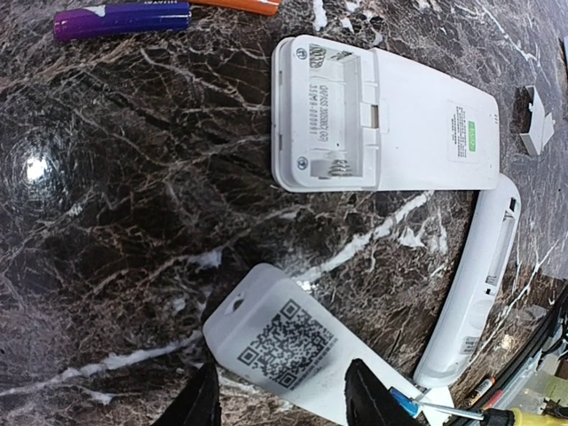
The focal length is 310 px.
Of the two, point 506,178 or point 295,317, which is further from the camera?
point 506,178

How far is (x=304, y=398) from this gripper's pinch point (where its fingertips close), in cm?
1.8

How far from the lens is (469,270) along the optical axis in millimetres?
149

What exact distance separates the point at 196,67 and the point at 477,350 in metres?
0.276

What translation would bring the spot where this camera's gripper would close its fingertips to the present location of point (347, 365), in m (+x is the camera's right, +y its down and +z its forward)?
(0.025, 0.004, 0.012)

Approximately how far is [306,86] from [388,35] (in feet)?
0.220

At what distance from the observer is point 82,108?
77 mm

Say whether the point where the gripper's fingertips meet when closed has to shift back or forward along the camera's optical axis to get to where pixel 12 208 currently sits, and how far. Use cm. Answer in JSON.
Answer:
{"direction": "back", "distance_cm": 2.2}

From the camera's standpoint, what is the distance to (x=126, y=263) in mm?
89

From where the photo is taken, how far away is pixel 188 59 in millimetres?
88

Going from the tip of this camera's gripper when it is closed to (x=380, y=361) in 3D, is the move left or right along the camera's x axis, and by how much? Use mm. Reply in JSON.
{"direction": "right", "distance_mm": 42}

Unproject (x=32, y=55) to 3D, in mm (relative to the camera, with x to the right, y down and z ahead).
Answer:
(-78, -50, 66)

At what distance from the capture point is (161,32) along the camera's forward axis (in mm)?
82

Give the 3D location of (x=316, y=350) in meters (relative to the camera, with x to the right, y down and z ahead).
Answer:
(0.014, 0.047, 0.097)

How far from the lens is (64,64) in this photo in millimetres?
71

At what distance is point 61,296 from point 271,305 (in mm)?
69

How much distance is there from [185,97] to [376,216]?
0.091 metres

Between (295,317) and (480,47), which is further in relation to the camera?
(480,47)

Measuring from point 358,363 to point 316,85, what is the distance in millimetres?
95

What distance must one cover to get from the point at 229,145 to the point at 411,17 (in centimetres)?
11.9

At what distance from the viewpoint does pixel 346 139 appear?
107mm

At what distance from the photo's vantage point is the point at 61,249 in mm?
79

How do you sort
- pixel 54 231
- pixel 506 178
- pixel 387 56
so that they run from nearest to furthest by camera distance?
pixel 54 231 < pixel 387 56 < pixel 506 178

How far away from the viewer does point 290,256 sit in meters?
0.113

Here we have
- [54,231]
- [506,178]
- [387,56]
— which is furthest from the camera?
[506,178]

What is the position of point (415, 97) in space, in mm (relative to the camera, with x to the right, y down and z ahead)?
(56, -47, 107)

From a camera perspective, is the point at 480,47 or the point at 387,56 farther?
the point at 480,47
